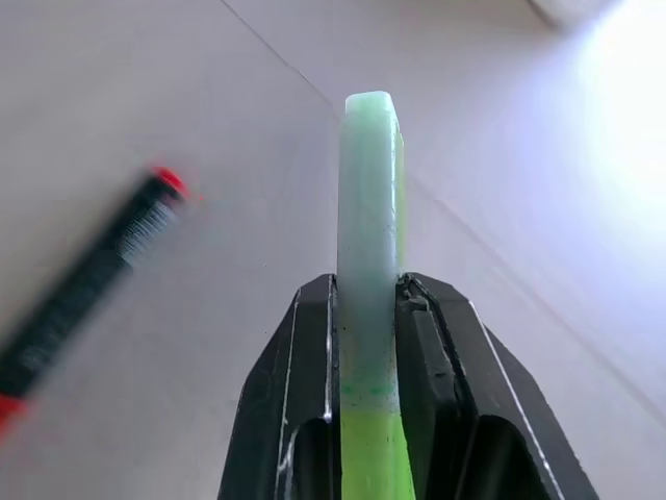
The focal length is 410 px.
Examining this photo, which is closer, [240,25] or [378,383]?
[378,383]

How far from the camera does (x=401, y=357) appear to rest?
3.09 inches

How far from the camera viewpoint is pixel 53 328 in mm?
143

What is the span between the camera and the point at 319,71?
220mm

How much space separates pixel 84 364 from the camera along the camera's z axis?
0.148 meters

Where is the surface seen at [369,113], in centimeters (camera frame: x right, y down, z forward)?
(1.1, -3.6, 10.6)

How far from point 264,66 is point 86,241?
0.121 m

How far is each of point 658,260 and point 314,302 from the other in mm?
280

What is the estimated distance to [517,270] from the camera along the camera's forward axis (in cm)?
21.8

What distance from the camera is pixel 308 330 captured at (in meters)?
0.072

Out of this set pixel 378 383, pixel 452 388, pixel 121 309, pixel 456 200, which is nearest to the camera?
pixel 452 388

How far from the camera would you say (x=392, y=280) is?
92 millimetres

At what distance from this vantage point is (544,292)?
0.220 meters

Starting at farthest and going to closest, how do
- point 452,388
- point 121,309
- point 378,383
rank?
1. point 121,309
2. point 378,383
3. point 452,388

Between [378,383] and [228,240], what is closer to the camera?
[378,383]

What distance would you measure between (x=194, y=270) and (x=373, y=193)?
98mm

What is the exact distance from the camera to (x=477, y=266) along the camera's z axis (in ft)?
0.689

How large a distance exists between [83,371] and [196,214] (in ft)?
0.239

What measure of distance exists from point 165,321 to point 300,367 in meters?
0.113

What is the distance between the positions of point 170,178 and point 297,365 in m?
0.133

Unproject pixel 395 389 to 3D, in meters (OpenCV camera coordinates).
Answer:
(0.015, 0.030, 0.088)

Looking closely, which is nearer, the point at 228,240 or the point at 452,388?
the point at 452,388

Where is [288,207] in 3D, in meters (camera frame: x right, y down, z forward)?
(-0.018, -0.020, 0.191)
